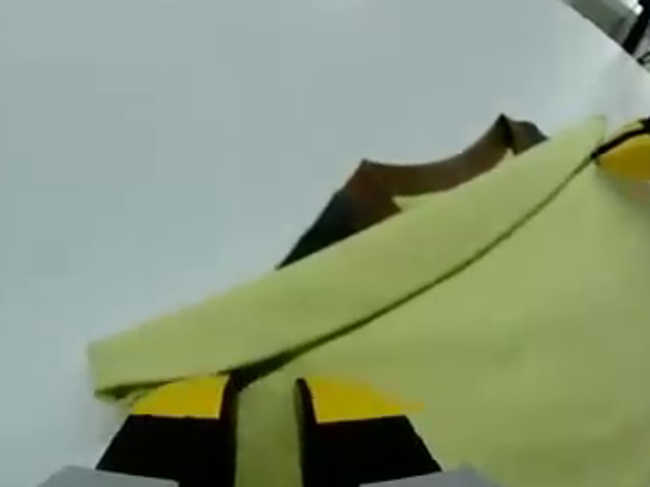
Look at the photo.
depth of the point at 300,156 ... 19 centimeters.
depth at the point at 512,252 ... 18 centimeters.
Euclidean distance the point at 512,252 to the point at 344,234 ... 8 centimeters.
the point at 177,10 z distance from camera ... 25 centimeters.
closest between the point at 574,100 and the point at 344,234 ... The point at 344,234.
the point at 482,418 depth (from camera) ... 13 centimeters.
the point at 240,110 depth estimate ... 20 centimeters.
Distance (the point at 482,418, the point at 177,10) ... 31 centimeters.
